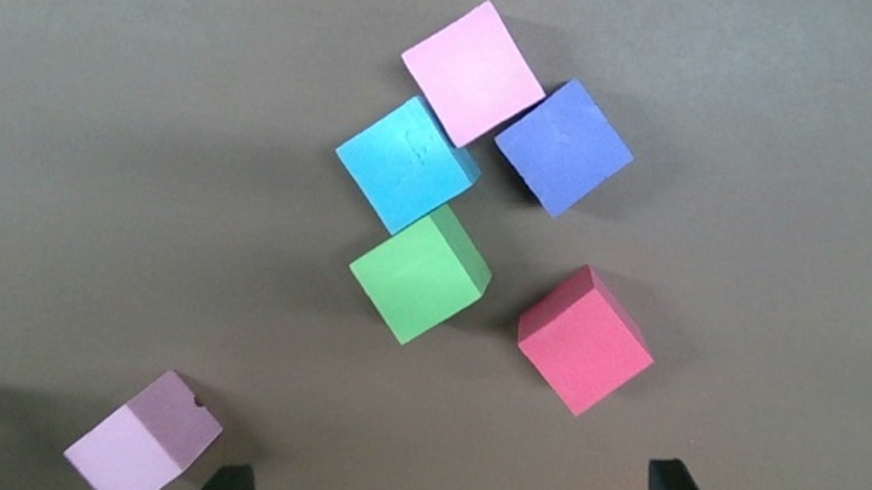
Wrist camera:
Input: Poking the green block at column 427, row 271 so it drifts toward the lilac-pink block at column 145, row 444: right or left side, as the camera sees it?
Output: right
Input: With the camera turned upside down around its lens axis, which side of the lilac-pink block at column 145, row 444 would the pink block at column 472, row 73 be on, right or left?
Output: left
